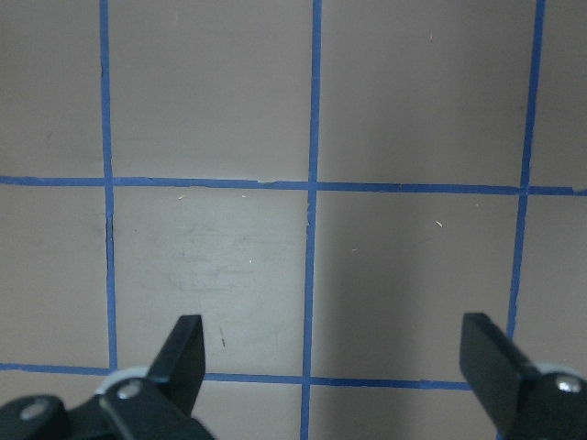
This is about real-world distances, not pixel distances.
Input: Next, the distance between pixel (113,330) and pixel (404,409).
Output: 36.8 cm
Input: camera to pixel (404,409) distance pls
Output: 52.3 cm
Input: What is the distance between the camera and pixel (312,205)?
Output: 49.6 cm
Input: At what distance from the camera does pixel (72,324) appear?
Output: 52.6 cm
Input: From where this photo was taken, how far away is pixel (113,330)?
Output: 52.4 cm
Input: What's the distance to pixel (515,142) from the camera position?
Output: 47.9 cm
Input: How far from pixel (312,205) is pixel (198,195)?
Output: 13.3 cm
